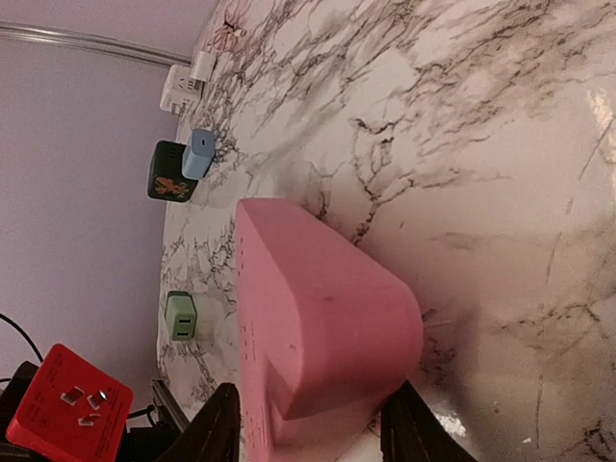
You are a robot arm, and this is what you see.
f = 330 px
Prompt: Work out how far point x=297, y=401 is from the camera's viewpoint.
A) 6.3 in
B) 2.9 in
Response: B

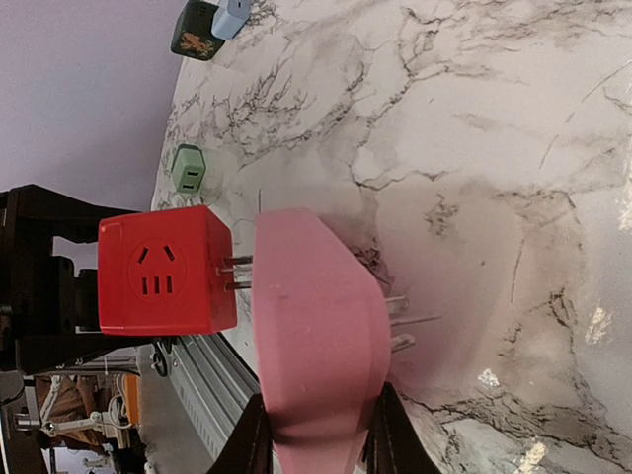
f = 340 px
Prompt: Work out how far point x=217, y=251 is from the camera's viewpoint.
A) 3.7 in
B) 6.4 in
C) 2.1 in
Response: B

